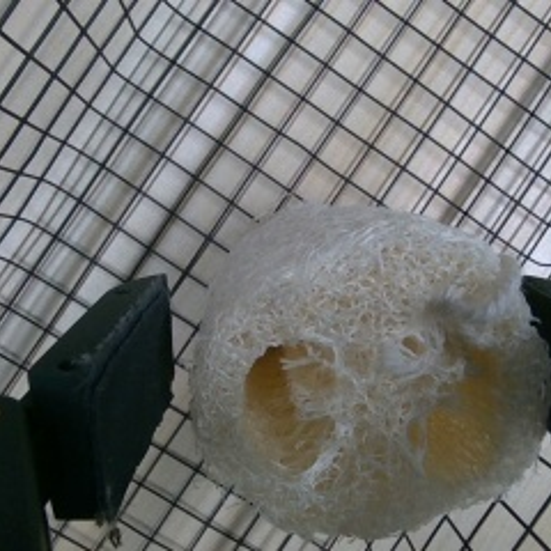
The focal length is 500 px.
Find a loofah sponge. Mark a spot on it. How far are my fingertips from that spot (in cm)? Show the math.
Where the fingertips would meet: pixel (341, 308), depth ≈ 11.4 cm
Loofah sponge: pixel (370, 373), depth ≈ 8.1 cm
Forward = object depth - fingertip depth = 8.1 - 11.4 = -3.3 cm
Right of the fingertips ≈ 0.2 cm
Down from the fingertips ≈ 0.8 cm
Total distance = √(forward² + right² + down²) = √((-3.3)² + 0.2² + 0.8²) = 3.4 cm
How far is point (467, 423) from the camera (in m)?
0.086
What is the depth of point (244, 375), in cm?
8.0
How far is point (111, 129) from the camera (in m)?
0.153
